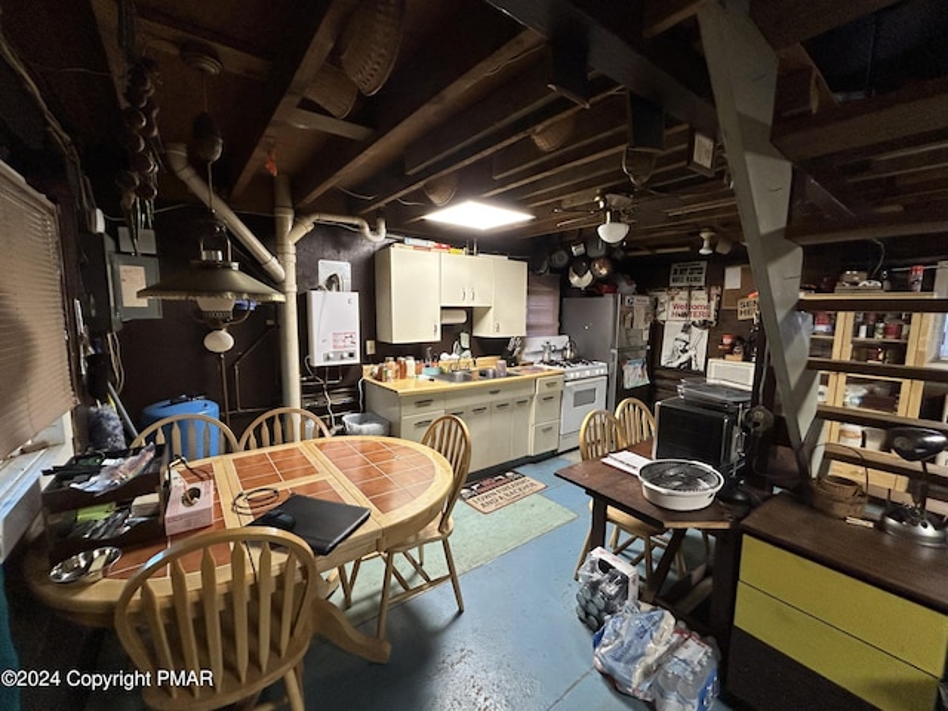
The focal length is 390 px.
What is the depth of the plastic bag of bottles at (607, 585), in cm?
182.2
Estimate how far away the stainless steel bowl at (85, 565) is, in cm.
111.3
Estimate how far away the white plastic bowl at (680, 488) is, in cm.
165.7
